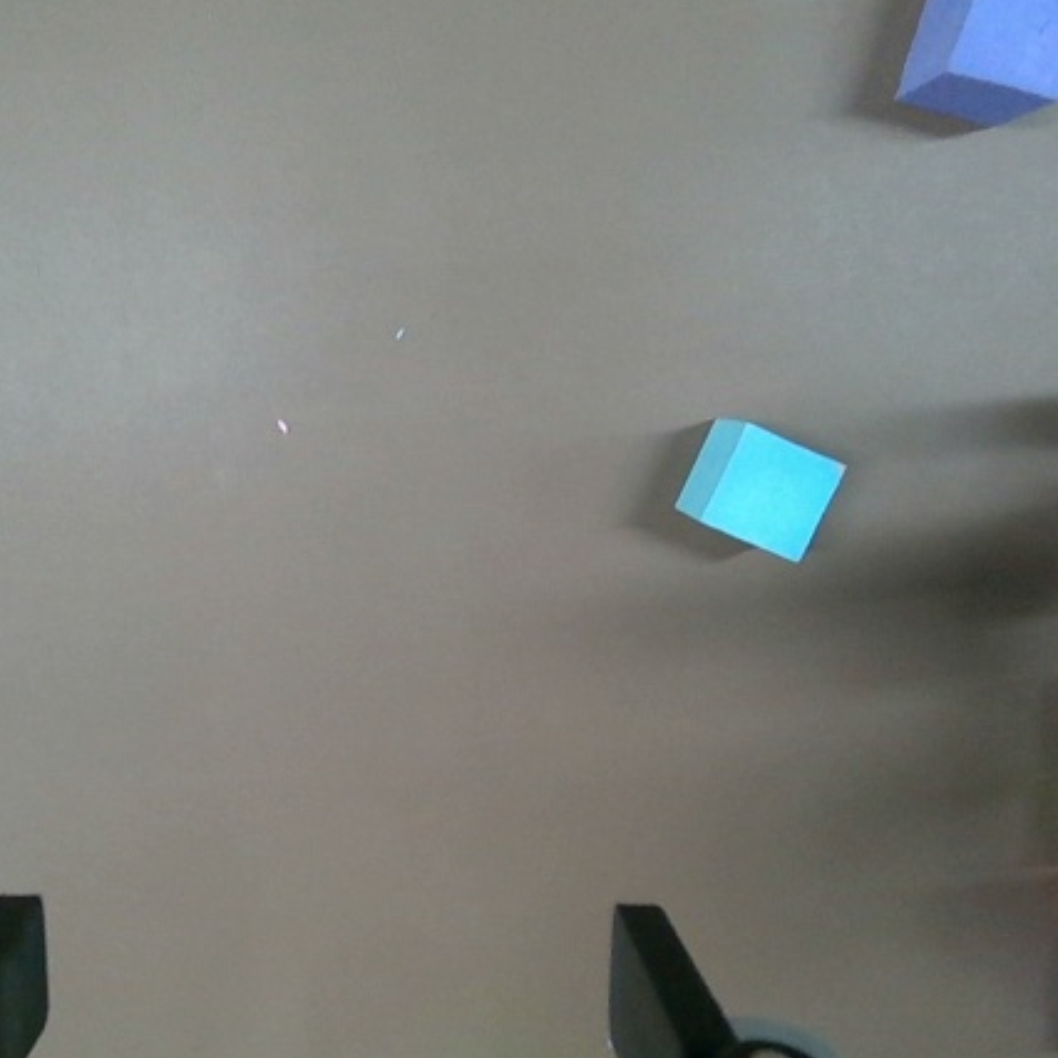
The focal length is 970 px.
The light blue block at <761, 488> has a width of 8.0 centimeters.
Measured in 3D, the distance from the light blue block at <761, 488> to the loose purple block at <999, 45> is 24.3 centimeters.
